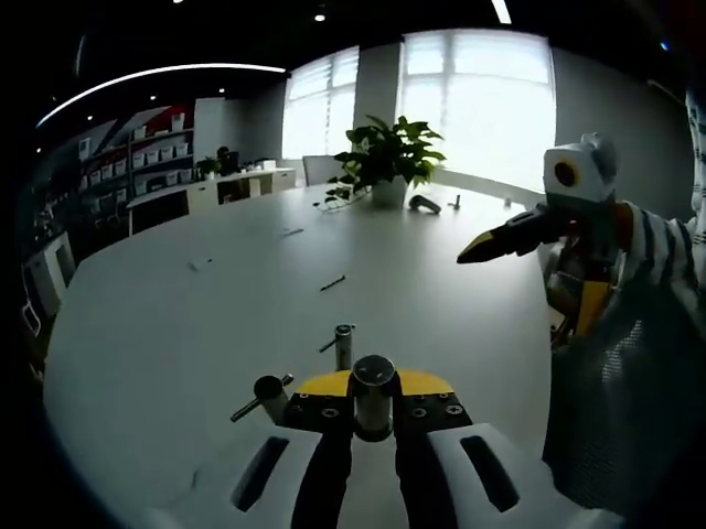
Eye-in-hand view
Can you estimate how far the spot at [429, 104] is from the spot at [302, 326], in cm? 271.4 centimetres
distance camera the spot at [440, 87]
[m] 1.891 metres
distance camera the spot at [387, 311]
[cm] 30.6 centimetres
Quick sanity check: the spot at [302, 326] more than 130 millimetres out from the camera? yep
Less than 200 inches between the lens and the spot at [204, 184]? yep
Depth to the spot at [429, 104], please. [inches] 80.8 inches
